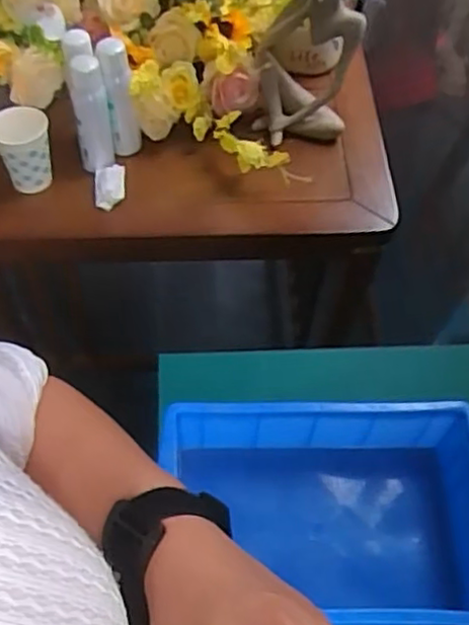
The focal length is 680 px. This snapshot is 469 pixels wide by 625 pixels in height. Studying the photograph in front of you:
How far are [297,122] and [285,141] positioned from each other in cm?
2.9

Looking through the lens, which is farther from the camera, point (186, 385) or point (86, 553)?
point (186, 385)

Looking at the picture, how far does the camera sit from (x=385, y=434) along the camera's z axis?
66.8 centimetres

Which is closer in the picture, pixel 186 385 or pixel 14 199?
pixel 186 385

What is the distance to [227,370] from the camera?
2.492 feet

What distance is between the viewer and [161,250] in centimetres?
92.0

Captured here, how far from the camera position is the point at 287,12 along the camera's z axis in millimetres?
933

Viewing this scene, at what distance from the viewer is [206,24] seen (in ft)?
3.189

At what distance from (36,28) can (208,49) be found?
0.771 feet

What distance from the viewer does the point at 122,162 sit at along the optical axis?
99.6cm

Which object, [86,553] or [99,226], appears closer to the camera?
[86,553]

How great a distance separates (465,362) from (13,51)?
678mm

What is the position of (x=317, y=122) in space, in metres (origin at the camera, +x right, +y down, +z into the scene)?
(0.112, -0.259, 0.986)

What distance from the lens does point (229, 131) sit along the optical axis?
3.115ft

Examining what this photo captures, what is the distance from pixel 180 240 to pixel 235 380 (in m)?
0.229

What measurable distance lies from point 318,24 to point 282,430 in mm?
556

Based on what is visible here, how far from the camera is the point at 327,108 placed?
97.9 cm

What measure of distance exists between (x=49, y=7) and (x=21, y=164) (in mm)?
216

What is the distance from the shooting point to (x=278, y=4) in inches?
37.20

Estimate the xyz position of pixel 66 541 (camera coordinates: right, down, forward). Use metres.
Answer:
(-0.070, 0.095, 0.267)

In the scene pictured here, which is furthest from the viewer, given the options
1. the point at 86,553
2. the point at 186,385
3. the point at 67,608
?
the point at 186,385

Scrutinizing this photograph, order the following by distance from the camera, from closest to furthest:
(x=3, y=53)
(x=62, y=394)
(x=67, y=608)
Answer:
(x=67, y=608), (x=62, y=394), (x=3, y=53)

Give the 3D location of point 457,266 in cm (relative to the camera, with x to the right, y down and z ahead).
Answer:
(43.4, -8.4, 139.1)
